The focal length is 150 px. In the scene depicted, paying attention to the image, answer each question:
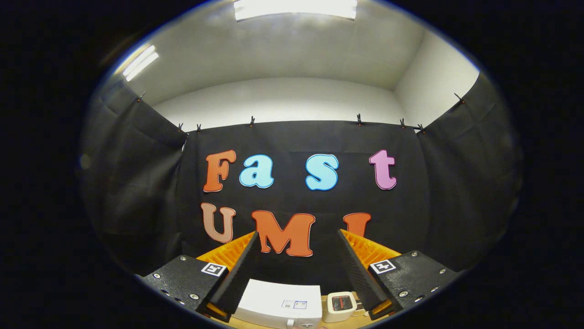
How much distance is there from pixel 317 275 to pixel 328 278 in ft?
0.228

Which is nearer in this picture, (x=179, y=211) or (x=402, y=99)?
(x=179, y=211)

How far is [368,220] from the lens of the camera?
687mm

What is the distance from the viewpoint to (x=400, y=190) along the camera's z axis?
0.714 metres

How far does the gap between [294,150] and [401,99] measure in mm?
2327

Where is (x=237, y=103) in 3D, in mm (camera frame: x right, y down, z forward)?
(-784, -1025, 1698)

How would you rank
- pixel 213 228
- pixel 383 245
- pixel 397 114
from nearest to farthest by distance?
pixel 383 245, pixel 213 228, pixel 397 114

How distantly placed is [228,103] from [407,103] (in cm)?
270.3

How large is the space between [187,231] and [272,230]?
27.40 inches

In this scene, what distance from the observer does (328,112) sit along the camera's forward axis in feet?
5.422

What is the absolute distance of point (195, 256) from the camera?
735 mm

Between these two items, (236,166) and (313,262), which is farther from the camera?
(236,166)

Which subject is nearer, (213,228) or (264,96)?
(213,228)

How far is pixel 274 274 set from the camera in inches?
25.70

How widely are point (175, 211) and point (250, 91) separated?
1.906 meters

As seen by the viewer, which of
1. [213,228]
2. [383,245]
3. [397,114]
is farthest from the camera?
[397,114]

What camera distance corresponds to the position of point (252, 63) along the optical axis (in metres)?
1.513

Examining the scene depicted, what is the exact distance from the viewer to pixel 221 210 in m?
0.813

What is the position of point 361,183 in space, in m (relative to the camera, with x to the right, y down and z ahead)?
(0.357, 0.077, 0.761)

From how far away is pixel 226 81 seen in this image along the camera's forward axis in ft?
5.841

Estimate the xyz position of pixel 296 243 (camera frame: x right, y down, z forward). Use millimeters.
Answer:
(2, 442, 703)

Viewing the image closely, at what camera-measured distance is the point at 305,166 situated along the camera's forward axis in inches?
32.79

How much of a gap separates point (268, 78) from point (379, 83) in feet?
5.983
